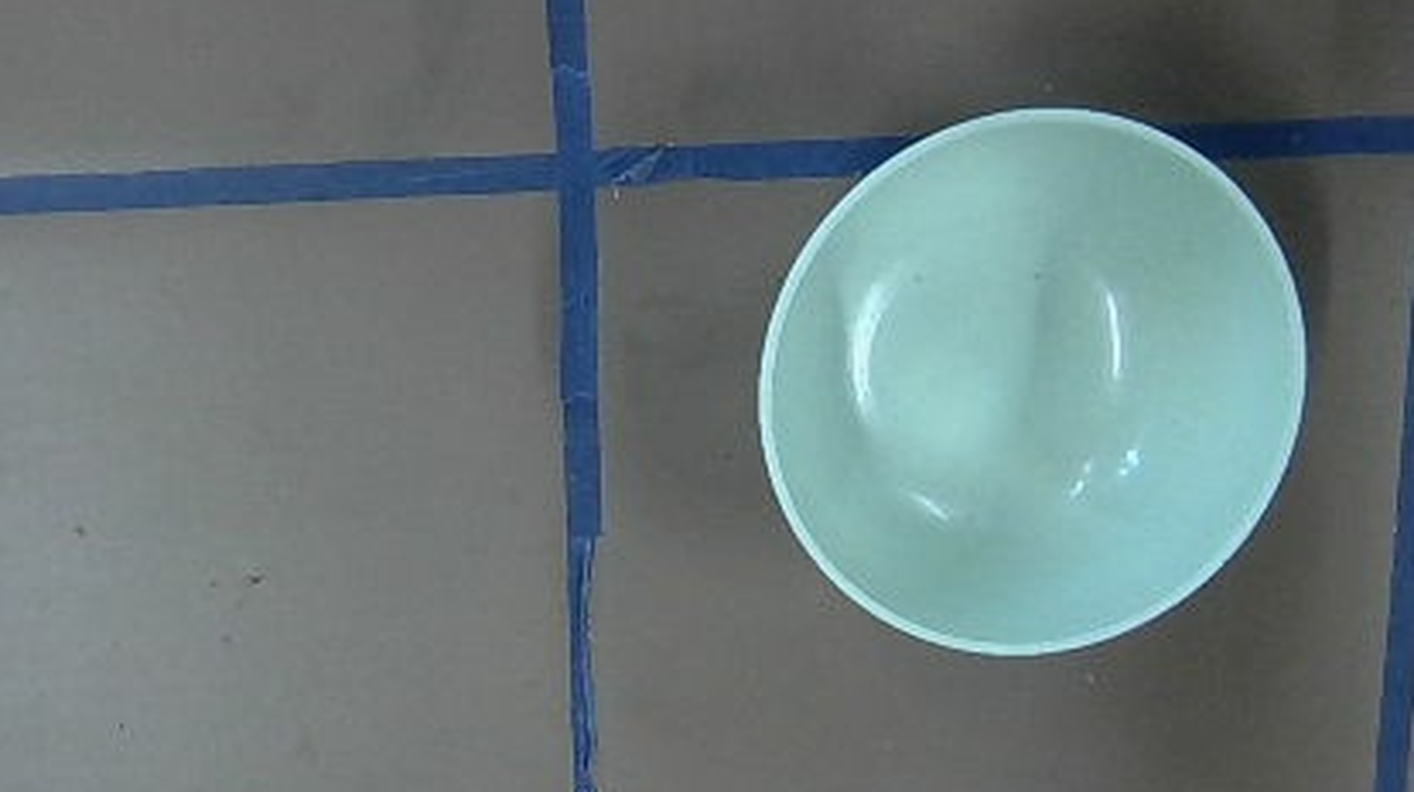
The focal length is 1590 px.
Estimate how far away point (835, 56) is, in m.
0.428
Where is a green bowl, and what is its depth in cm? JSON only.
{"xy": [1033, 401], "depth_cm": 44.5}
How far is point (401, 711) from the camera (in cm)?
46.1
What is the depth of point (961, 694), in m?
0.468
